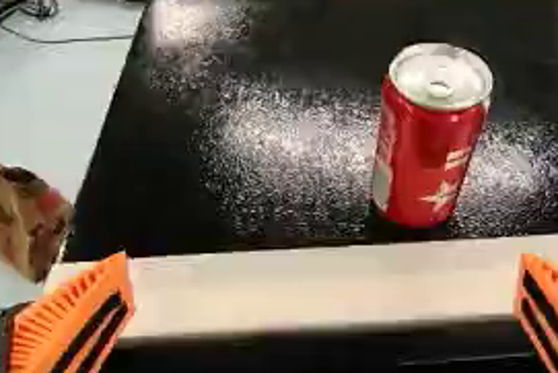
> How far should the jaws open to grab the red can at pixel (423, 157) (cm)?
Edge to edge, the red can at pixel (423, 157) spans 5 centimeters.
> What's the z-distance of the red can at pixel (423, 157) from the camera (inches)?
The camera is separated from the red can at pixel (423, 157) by 10 inches.
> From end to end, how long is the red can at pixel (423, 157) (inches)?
At full length, the red can at pixel (423, 157) measures close to 4 inches.
